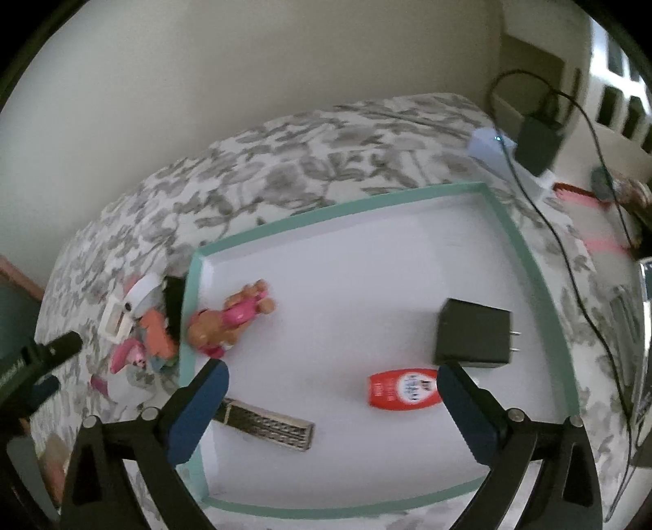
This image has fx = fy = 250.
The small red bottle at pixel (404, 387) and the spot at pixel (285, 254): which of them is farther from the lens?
My answer is the spot at pixel (285, 254).
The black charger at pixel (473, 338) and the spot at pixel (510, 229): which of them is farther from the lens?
My answer is the spot at pixel (510, 229).
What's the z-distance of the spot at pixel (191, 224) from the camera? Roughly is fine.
Roughly 29 centimeters from the viewpoint.
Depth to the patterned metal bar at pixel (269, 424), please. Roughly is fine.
The patterned metal bar at pixel (269, 424) sits about 15 centimeters away.
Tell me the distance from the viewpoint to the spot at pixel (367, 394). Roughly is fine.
16 centimeters or so.
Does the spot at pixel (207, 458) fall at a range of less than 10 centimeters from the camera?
no
